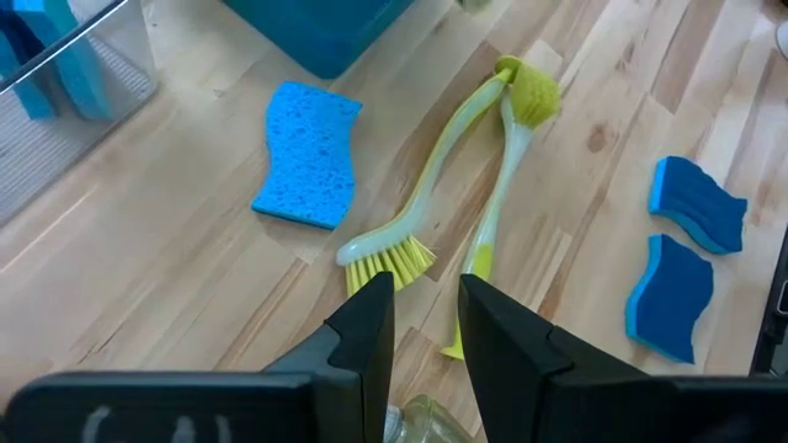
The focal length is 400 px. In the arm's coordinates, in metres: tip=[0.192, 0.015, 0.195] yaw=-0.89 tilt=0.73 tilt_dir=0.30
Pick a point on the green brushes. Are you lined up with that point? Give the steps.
Green brushes: pixel (413, 214)
Where the gripper would land if it went straight down: (327, 333)
Offset right in the picture: about 0.058 m
Offset up in the picture: about 0.087 m
Picture right, in the arm's axes = (cos(yaw), sin(yaw)) = (cos(-0.89), sin(-0.89)) = (0.629, -0.777)
Picture up, in the arm's axes = (-sin(yaw), cos(yaw)) = (0.777, 0.629)
Move = offset right * picture right + offset up * picture up = 0.058 * (0.629, -0.777) + 0.087 * (0.777, 0.629) = (0.104, 0.010) m
New position = tip + move = (0.192, 0.015) + (0.104, 0.010) = (0.296, 0.025) m
Length of the move = sqrt(0.104^2 + 0.010^2) = 0.104 m
Lined up (within 0.02 m)? 0.104 >= 0.02, so no
